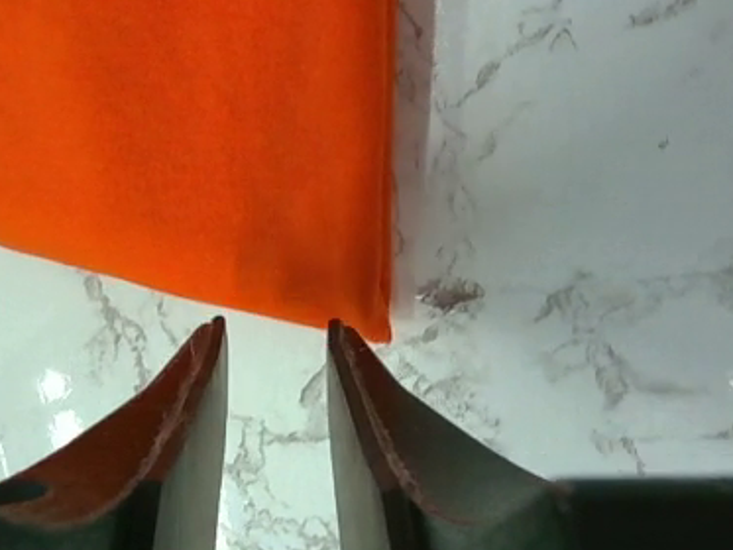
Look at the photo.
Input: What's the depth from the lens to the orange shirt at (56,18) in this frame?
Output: 14.7 cm, roughly.
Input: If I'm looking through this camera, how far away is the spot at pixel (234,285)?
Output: It's roughly 16.4 cm from the lens.
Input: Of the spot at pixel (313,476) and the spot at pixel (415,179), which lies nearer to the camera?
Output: The spot at pixel (415,179) is closer to the camera.
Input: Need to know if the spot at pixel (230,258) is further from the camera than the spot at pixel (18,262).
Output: No
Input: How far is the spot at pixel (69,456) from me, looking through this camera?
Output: Somewhere near 8.4 cm.
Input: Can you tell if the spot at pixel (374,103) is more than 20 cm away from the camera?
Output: No
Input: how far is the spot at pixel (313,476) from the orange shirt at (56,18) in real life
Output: Best guess: 12.6 cm.
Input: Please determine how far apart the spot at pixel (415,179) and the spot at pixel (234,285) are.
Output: Somewhere around 4.5 cm.
